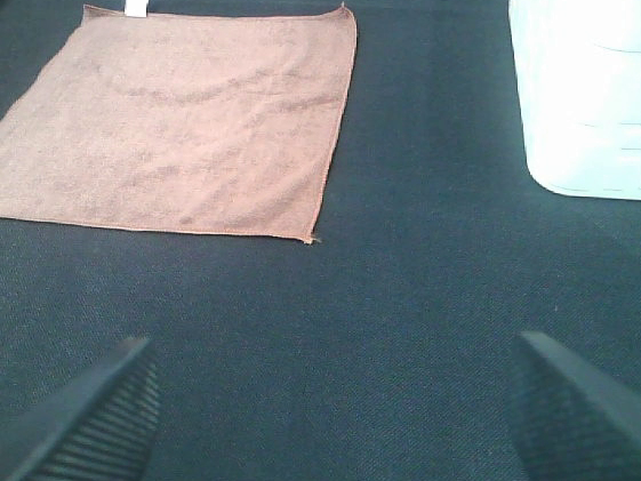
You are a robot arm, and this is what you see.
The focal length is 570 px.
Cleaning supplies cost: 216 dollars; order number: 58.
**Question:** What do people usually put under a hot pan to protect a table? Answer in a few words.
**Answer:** A trivet or heat-proof mat

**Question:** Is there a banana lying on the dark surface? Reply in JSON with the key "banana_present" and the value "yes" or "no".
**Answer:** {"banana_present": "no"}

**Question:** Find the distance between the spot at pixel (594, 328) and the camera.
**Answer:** Approximately 0.394 meters.

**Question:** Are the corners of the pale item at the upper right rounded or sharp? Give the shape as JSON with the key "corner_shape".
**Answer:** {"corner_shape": "rounded"}

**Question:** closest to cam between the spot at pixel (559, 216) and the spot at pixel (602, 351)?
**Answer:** The spot at pixel (602, 351).

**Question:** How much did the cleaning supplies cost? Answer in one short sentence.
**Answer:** The cleaning supplies cost 216 dollars.

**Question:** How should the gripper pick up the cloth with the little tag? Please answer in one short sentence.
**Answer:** Pinch a corner or edge of the cloth gently and lift it slowly.

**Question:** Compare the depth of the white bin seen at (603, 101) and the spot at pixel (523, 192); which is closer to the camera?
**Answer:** The white bin seen at (603, 101).

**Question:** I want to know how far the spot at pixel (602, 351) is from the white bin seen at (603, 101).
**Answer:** Approximately 0.168 meters.

